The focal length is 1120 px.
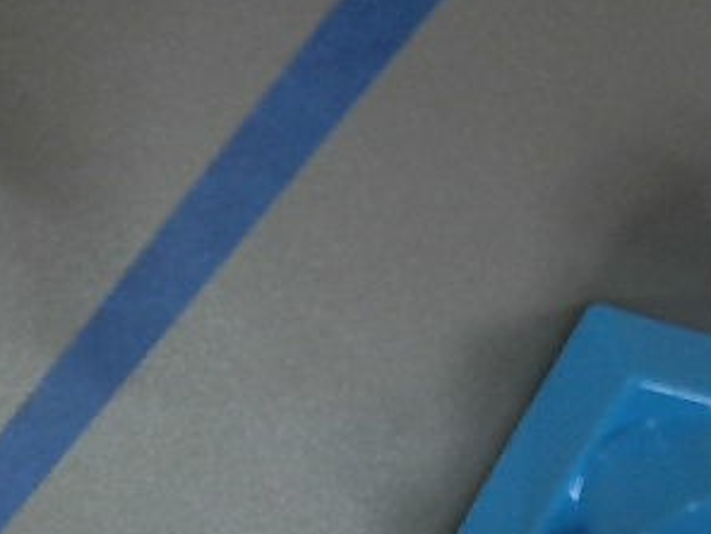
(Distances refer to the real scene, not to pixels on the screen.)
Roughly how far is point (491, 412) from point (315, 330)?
33mm

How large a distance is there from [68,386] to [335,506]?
0.049m

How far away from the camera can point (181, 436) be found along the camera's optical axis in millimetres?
168

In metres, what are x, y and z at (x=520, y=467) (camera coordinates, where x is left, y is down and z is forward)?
(-0.025, 0.031, 0.170)

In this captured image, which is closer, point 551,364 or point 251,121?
point 251,121

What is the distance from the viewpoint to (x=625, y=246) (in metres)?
0.161

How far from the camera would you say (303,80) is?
0.462 feet

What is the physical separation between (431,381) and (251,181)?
0.144ft

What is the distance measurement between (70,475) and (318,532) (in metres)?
0.042

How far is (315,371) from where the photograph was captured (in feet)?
0.543

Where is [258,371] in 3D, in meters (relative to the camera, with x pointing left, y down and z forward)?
(0.014, 0.015, 0.164)

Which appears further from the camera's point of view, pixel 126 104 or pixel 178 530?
pixel 178 530

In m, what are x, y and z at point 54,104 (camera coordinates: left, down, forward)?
(0.037, -0.020, 0.138)

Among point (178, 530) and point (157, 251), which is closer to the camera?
point (157, 251)

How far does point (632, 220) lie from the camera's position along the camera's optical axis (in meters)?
0.159

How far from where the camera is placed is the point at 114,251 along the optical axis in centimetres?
15.0

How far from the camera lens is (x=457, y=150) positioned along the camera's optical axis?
149 millimetres

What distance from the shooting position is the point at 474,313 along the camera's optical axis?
164 millimetres

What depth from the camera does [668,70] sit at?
14.7cm

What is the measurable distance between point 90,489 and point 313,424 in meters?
0.037

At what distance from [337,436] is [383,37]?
0.209ft
